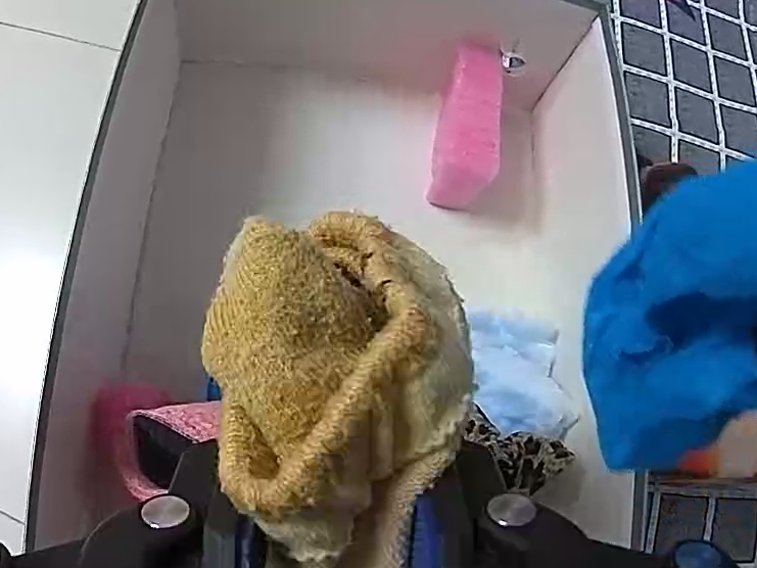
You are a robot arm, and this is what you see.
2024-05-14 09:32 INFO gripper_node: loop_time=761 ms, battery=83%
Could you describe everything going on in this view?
A gripper at the bottom holds a bunched-up yellowish knitted cloth above a white box with dark edges. Inside the box are a pink block that looks like a sponge, some pale blue fabric, a leopard-print item and something pink near the lower left. A bright blue cloth is at the right, with white tiles on the left and a dark checked surface on the right.
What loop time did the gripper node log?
The logged loop time was 761 ms.
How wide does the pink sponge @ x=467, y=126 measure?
approx. 1.3 in
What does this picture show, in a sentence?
A gripper is holding a crumpled yellow knitted cloth over a white box containing a pink block and a few pieces of fabric.
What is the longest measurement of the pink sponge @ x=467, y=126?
approx. 3.4 in
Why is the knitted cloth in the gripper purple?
It isn't purple; it's yellow.
